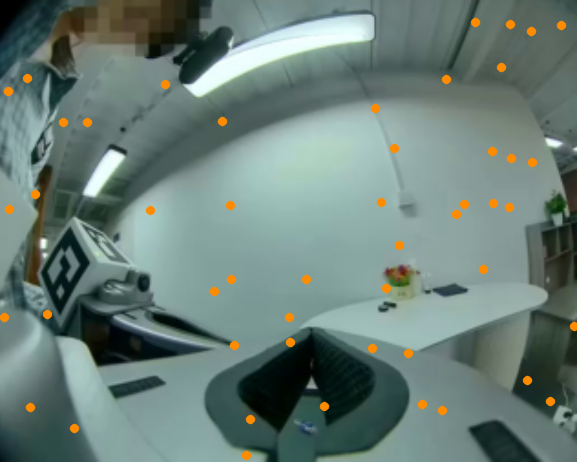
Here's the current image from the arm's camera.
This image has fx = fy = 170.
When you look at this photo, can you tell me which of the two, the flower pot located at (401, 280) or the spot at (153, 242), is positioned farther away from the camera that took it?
The spot at (153, 242)
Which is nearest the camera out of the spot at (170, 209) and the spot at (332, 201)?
The spot at (332, 201)
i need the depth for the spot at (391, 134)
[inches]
About 37.5in
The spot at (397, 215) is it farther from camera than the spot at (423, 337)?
Yes
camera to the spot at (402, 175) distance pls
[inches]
About 35.7in
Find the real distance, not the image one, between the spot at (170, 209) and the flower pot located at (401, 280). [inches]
About 82.1in
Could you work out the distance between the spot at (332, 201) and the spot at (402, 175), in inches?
About 19.0in
